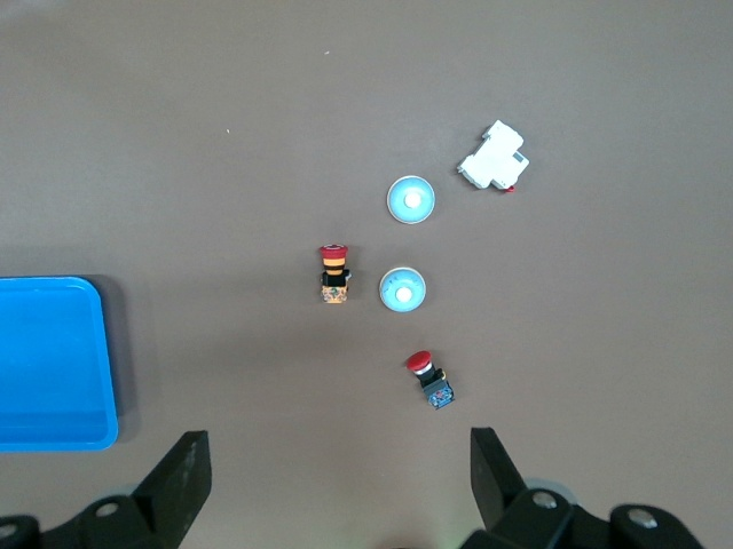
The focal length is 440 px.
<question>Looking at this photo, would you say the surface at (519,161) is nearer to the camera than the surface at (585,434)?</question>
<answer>yes</answer>
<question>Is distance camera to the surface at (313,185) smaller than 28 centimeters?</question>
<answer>no</answer>
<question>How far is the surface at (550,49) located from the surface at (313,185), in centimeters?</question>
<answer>around 35.4 centimeters</answer>
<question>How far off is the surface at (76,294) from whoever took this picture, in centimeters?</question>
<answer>around 63.7 centimeters</answer>
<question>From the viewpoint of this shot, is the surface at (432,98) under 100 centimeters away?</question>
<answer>yes</answer>
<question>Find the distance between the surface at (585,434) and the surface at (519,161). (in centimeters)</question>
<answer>around 41.4 centimeters</answer>
